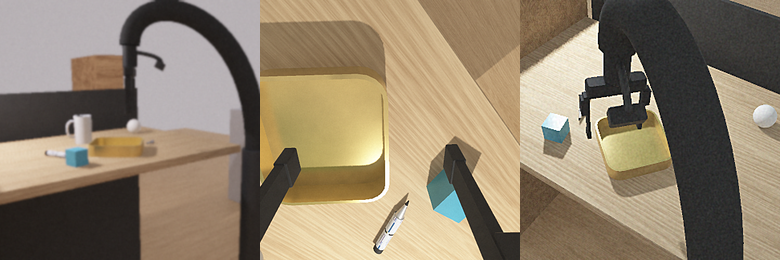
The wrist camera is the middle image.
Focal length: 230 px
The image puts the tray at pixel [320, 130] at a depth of 12.4 in.
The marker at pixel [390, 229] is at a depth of 15.5 in.
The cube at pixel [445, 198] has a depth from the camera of 12.8 in.
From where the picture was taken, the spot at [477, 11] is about 42.2 in away.
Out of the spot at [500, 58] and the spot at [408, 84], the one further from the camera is the spot at [500, 58].
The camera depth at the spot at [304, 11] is 9.9 in.
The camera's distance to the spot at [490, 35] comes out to 44.3 in.
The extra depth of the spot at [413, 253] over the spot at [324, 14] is 8.0 in.
